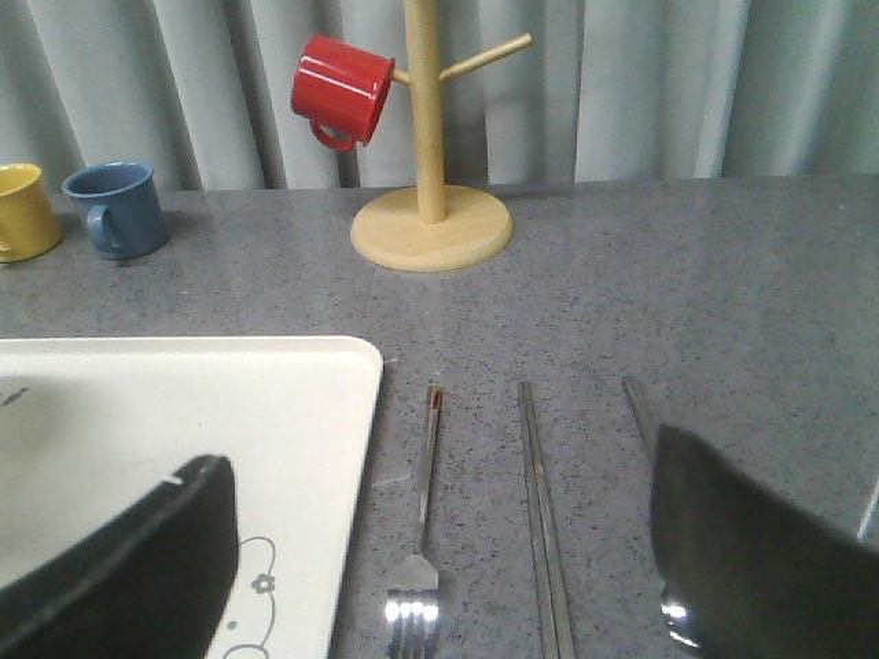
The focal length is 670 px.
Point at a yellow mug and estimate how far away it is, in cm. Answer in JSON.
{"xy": [25, 210], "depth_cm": 60.6}
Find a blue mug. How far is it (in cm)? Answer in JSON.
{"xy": [121, 209], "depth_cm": 58.6}
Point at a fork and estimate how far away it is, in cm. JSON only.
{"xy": [419, 549], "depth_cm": 34.9}
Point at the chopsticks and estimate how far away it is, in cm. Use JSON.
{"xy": [540, 522], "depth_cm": 35.8}
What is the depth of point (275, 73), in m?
0.656
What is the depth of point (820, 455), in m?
0.386
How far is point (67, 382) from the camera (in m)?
0.470
